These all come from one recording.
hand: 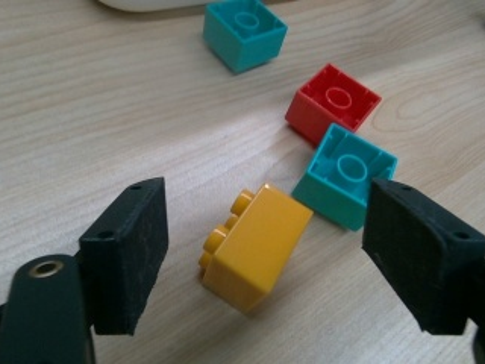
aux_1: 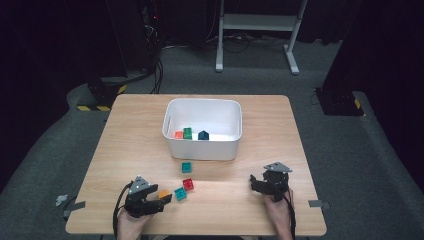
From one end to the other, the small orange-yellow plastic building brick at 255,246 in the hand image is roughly 4.1 centimeters.
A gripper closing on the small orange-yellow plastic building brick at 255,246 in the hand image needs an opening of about 2.2 centimeters.
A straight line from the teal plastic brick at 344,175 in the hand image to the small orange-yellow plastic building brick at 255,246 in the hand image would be 5.4 centimeters long.
